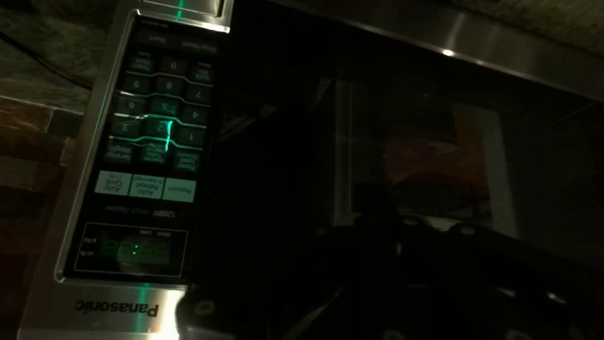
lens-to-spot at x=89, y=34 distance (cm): 40
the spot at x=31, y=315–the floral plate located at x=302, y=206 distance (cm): Not in the image
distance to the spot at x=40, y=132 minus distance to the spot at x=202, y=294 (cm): 48
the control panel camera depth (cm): 24
